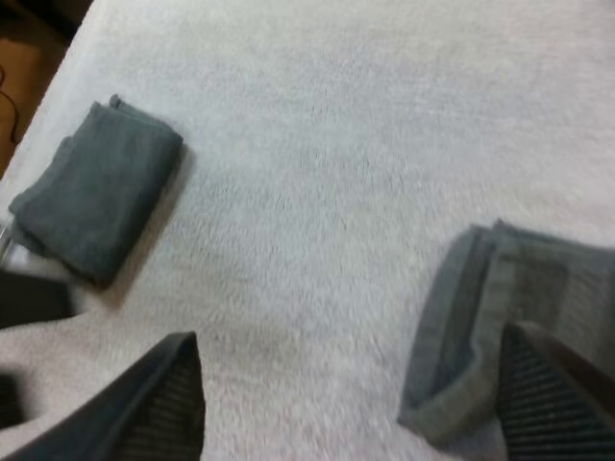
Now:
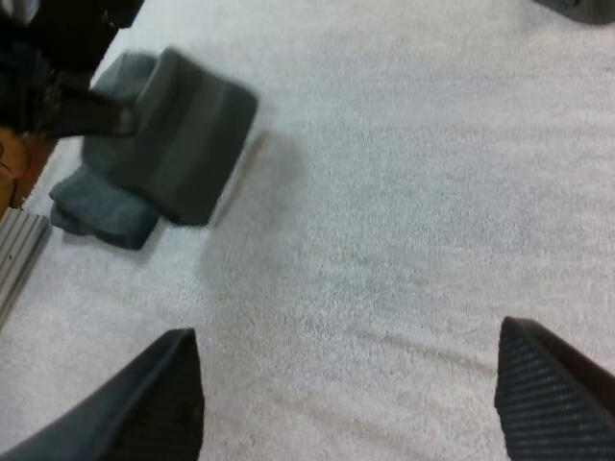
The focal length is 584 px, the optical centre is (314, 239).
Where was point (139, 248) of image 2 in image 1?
[107, 287]
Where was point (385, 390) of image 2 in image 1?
out of view
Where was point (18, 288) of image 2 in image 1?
out of view
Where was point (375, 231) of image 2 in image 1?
[399, 324]
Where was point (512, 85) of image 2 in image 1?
[602, 142]
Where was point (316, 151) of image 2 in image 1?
[330, 194]
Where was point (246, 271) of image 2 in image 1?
[235, 345]
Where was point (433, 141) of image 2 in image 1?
[486, 208]
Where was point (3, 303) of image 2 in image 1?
out of view
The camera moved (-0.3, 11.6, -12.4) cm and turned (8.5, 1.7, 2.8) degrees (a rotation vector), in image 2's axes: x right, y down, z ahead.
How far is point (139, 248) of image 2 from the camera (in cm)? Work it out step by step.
Same point in image 1: (107, 287)
Lens distortion: small
Corrected for the turn = (107, 287) rotated by (-8.5, -1.7, -2.8) degrees = (87, 388)
Disparity in y = 388 - 248 = 140 px
Pixels from centre = 388 - 239 = 149 px
Depth = (focal length * move down - pixels from centre * move ahead) / disparity = (584 * 11.6 - 149 * (-12.4)) / 140 = (6774.4 - (-1847.6)) / 140 = 8622 / 140 = 61.6 cm
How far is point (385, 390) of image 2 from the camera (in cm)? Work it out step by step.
Same point in image 1: out of view, so can't triangulate
Depth by eye: about 43.8 cm
